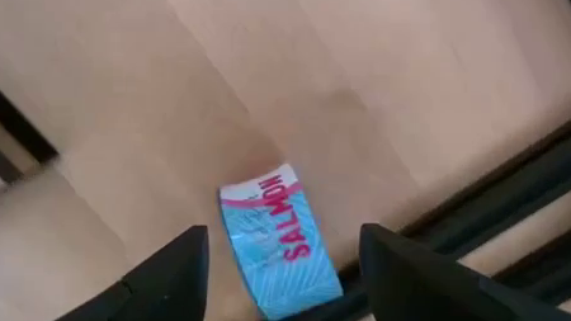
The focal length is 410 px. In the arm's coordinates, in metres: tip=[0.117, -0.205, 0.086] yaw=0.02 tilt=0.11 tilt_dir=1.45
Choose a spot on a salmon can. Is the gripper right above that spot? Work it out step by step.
Salmon can: at (278, 255)
Where the gripper would land: (265, 174)
Gap right in the picture ≈ 0.004 m
Gap up in the picture ≈ -0.028 m
Picture right, in the arm's axes = (cos(yaw), sin(yaw)) = (cos(0.02), sin(0.02)) = (1.000, 0.020)
Picture up, in the arm's axes = (-sin(yaw), cos(yaw)) = (-0.020, 1.000)
Move = gap right * picture right + gap up * picture up = 0.004 * (1.000, 0.020) + (-0.028) * (-0.020, 1.000) = (0.005, -0.028) m
Target = tip + move = (0.117, -0.205) + (0.005, -0.028) = (0.122, -0.233) m
Distance to move = sqrt(0.005^2 + (-0.028)^2) = 0.028 m
Lined up (within 0.02 m)? 0.028 >= 0.02, so no
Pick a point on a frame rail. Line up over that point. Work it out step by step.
Frame rail: at (476, 209)
Where the gripper would land: (265, 174)
Gap right in the picture ≈ 0.104 m
Gap up in the picture ≈ -0.020 m
Picture right, in the arm's axes = (cos(yaw), sin(yaw)) = (cos(0.02), sin(0.02)) = (1.000, 0.020)
Picture up, in the arm's axes = (-sin(yaw), cos(yaw)) = (-0.020, 1.000)
Move = gap right * picture right + gap up * picture up = 0.104 * (1.000, 0.020) + (-0.020) * (-0.020, 1.000) = (0.104, -0.018) m
Target = tip + move = (0.117, -0.205) + (0.104, -0.018) = (0.221, -0.223) m
Distance to move = sqrt(0.104^2 + (-0.018)^2) = 0.106 m
Lined up before the move (within 0.02 m)? 0.106 >= 0.02, so no
